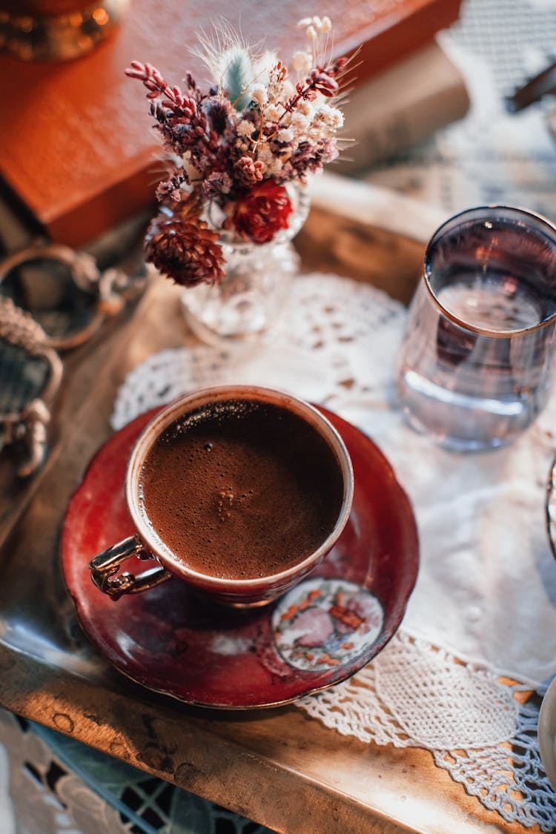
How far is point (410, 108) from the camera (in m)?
0.518
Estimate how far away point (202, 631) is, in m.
0.360
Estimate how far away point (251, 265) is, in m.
0.431
